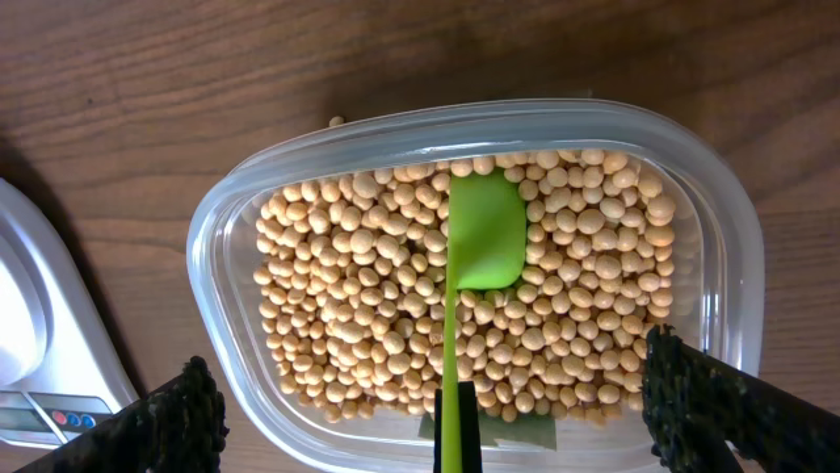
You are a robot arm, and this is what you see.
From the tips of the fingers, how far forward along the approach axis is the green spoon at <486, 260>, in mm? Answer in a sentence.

Along where the gripper points, the separation between its tips and the green spoon at <486, 260> is 46 millimetres.

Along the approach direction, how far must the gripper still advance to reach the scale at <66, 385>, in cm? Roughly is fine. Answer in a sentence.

Along the tool axis, the scale at <66, 385> sits beyond the tool tip by 13 centimetres.

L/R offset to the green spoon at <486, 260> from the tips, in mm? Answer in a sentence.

The lateral shift required before the jaws line up with the green spoon at <486, 260> is 22 millimetres to the right.

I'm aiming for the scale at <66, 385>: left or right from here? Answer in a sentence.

From the hand's current position, the scale at <66, 385> is to the left.

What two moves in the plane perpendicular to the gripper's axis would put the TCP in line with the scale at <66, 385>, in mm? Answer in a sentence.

In the gripper frame, pointing the fingers straight at the scale at <66, 385> calls for a shift of 225 millimetres to the left and 129 millimetres down.

